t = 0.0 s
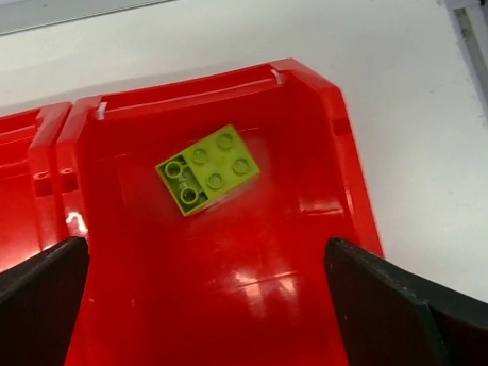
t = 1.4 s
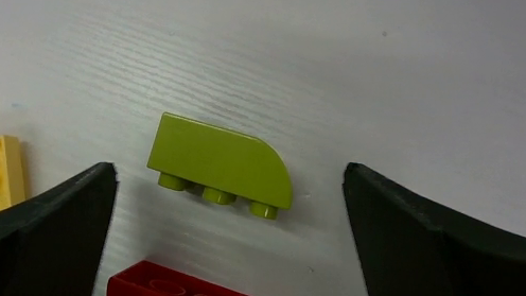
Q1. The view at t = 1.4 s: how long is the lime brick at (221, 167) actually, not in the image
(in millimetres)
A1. about 46 millimetres

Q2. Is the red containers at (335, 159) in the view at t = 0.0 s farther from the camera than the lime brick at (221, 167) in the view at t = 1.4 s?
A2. yep

